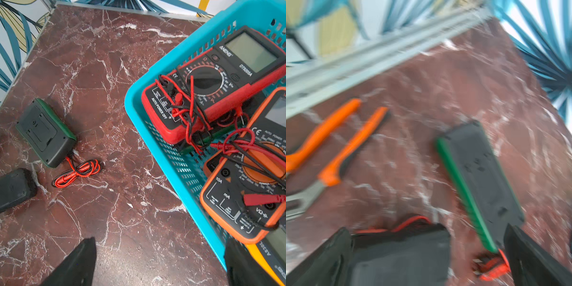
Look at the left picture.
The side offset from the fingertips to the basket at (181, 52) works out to 34 mm to the right.
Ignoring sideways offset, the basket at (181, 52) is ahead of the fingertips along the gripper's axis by 233 mm.
